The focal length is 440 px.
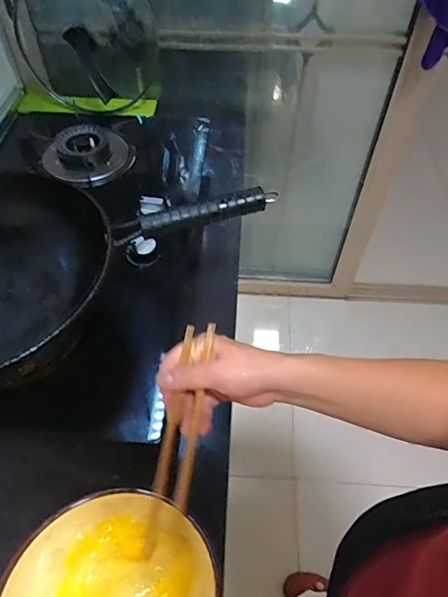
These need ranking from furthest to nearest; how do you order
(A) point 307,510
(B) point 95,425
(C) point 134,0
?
(A) point 307,510 > (C) point 134,0 > (B) point 95,425

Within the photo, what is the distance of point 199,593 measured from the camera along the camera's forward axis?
0.385 m

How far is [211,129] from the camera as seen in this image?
1.145m

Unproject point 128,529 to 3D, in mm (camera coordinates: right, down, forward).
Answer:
(-93, 225, 427)

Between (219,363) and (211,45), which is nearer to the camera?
(219,363)

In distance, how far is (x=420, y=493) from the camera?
46.3 centimetres

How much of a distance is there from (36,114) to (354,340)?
4.611 feet

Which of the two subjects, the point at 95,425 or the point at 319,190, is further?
the point at 319,190

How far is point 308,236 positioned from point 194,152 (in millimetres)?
677

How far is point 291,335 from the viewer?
182.9cm

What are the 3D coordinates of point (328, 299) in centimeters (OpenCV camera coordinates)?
(39.9, 0.3, 166.6)

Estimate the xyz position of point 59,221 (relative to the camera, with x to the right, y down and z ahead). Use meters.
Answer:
(-0.217, -0.102, 0.580)

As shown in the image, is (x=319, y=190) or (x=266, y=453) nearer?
(x=266, y=453)

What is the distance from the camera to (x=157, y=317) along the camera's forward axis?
28.93 inches

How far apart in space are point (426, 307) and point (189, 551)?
1499 millimetres

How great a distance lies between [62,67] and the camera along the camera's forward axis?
1085 mm

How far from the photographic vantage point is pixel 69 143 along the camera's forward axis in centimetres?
81.4

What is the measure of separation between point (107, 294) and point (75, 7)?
0.726 meters

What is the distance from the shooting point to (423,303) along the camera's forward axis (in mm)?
1655

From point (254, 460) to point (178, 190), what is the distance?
793 millimetres

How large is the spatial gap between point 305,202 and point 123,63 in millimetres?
859

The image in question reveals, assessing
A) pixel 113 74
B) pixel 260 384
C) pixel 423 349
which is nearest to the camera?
pixel 260 384

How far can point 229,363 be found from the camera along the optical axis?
0.398 m
